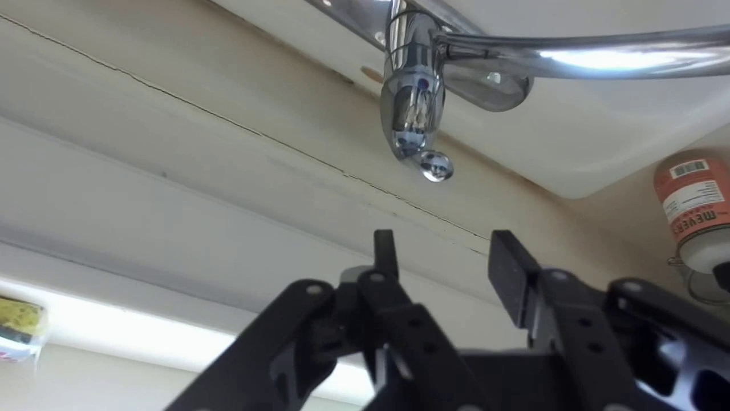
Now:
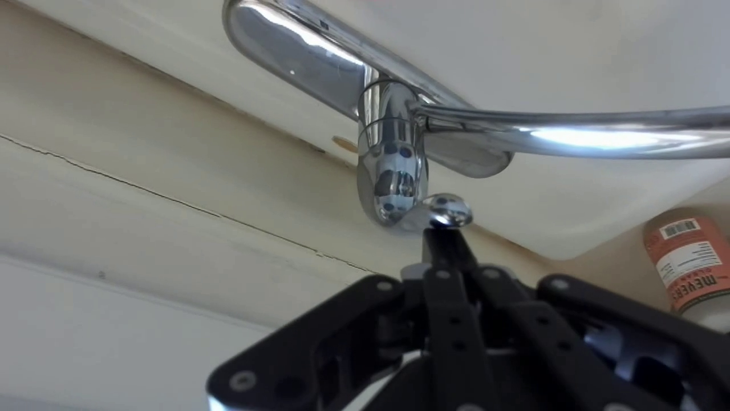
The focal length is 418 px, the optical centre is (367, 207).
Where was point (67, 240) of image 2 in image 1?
[136, 143]
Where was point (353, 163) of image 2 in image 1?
[378, 94]
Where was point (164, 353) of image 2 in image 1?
[216, 238]
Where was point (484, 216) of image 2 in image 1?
[499, 152]
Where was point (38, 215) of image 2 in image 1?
[112, 121]
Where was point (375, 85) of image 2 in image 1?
[402, 16]
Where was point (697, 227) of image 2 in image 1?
[706, 167]
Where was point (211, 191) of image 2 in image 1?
[252, 112]
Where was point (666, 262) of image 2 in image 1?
[672, 200]
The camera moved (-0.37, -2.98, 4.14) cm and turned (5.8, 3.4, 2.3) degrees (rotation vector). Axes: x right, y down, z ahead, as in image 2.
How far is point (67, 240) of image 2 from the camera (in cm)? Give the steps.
In image 1: (136, 143)
Lens distortion: small
Corrected for the turn = (136, 143) rotated by (-5.8, -3.4, -2.3) degrees = (103, 194)
Parallax in y = 194 - 240 = -46 px
Pixels from centre = 194 - 207 = -13 px
Depth = (focal length × move down - pixels from centre × move ahead) / parallax = (418 × (-2.98) - (-13) × 4.14) / (-46) = (-1245.64 - (-53.82)) / (-46) = -1191.82 / (-46) = 25.9 cm
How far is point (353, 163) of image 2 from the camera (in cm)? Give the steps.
In image 1: (378, 94)
Lens distortion: small
Corrected for the turn = (378, 94) rotated by (-5.8, -3.4, -2.3) degrees = (350, 138)
Parallax in y = 138 - 163 = -25 px
Pixels from centre = 138 - 207 = -69 px
Depth = (focal length × move down - pixels from centre × move ahead) / parallax = (418 × (-2.98) - (-69) × 4.14) / (-25) = (-1245.64 - (-285.66)) / (-25) = -959.98 / (-25) = 38.4 cm
